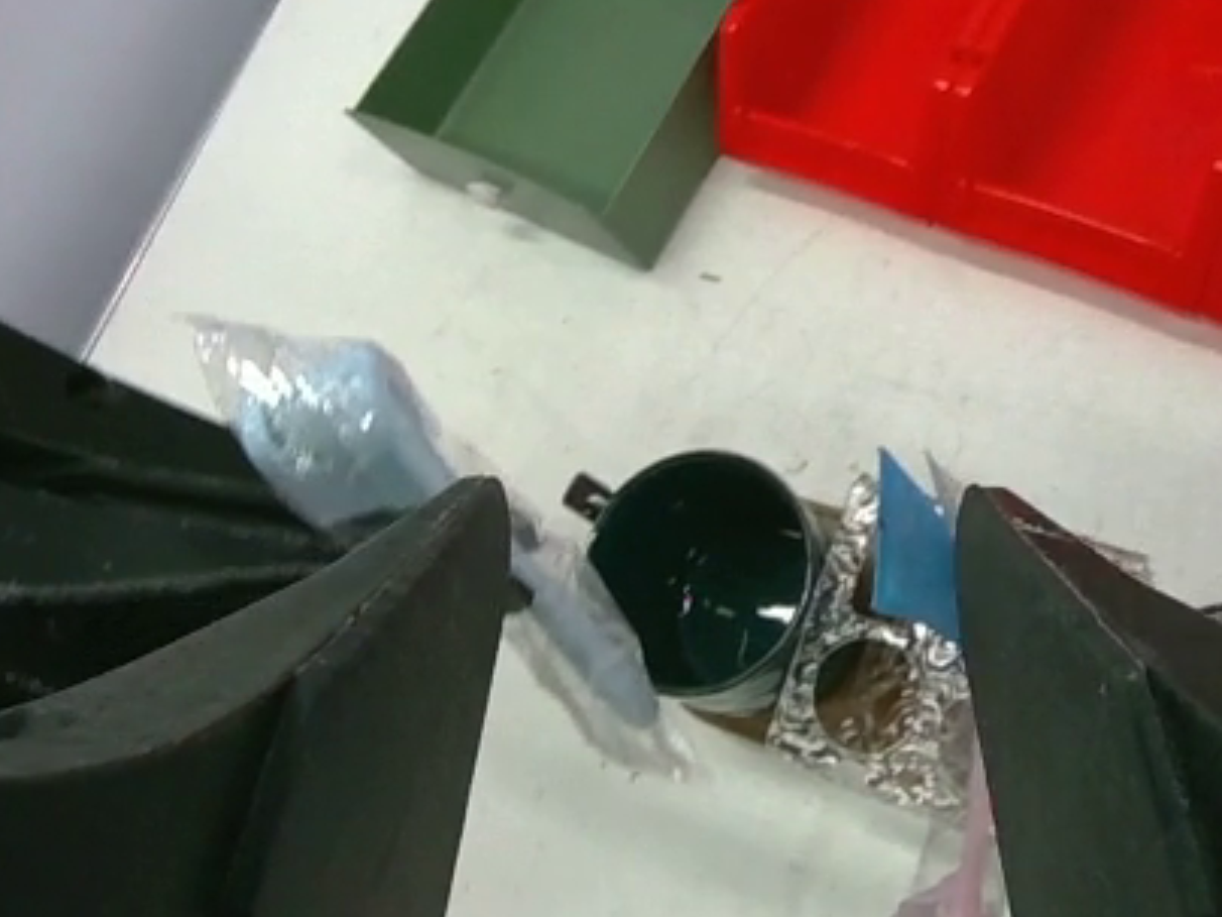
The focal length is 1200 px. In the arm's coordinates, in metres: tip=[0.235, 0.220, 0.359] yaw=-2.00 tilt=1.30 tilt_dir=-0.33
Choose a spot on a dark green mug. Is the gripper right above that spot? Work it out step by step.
Dark green mug: pixel (706, 549)
Spot straight below the gripper: (1076, 759)
Error right in the image ≈ -0.137 m
Error up in the image ≈ 0.085 m
Image right, in the arm's axes = (cos(yaw), sin(yaw)) = (cos(-2.00), sin(-2.00)) = (-0.416, -0.909)
Image up, in the arm's axes = (-sin(yaw), cos(yaw)) = (0.909, -0.416)
Move = error right * image right + error up * image up = -0.137 * (-0.416, -0.909) + 0.085 * (0.909, -0.416) = (0.134, 0.089) m
Target = tip + move = (0.235, 0.220) + (0.134, 0.089) = (0.369, 0.309) m
Distance to move = sqrt(0.134^2 + 0.089^2) = 0.161 m
Lined up (within 0.02 m)? 0.161 >= 0.02, so no
